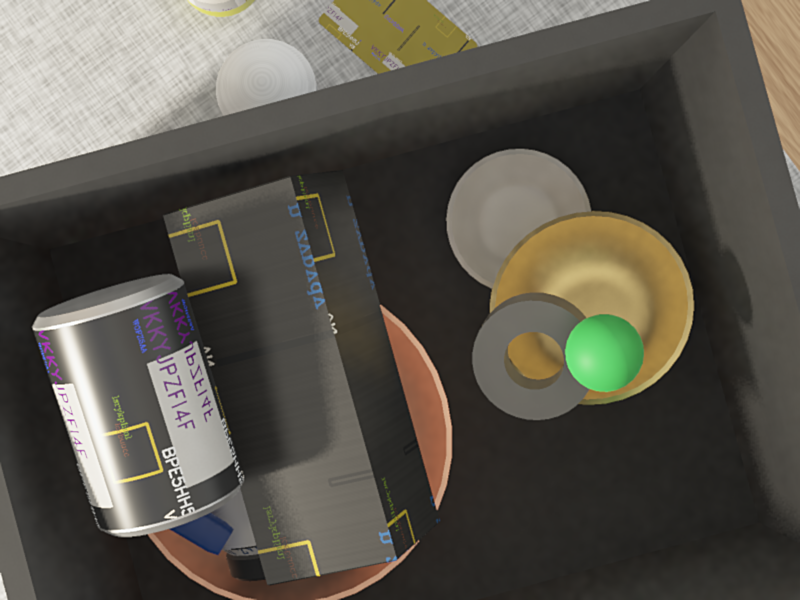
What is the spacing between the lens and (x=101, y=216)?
0.81m

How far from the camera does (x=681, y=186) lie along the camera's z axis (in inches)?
33.59

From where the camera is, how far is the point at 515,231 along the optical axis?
891mm

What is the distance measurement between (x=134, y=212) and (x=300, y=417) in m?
0.19

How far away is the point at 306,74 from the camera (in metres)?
0.85

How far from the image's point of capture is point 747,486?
2.923 feet

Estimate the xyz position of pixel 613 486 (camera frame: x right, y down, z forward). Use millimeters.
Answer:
(130, 113, 891)

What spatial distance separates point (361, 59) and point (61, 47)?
0.18 m

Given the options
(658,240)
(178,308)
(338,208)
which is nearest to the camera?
(178,308)

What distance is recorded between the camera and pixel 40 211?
0.73 m

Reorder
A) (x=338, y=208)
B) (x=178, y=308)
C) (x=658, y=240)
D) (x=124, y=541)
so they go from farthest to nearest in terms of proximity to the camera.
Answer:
(x=124, y=541) → (x=658, y=240) → (x=338, y=208) → (x=178, y=308)

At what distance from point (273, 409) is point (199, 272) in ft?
0.25

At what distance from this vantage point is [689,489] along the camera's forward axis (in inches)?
35.08

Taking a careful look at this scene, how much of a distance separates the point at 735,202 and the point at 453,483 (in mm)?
260

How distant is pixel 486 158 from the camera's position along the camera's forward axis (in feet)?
2.86

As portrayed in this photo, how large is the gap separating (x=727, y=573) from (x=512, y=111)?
11.12 inches

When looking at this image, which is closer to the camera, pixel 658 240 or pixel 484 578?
pixel 658 240

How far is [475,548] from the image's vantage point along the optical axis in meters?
0.89

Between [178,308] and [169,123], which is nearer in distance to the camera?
[178,308]

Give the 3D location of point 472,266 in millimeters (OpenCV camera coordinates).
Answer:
(43, -20, 874)

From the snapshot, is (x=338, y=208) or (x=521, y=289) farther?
(x=521, y=289)

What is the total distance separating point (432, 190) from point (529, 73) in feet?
0.63

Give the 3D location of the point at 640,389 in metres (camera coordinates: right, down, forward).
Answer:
(0.130, 0.048, 0.793)
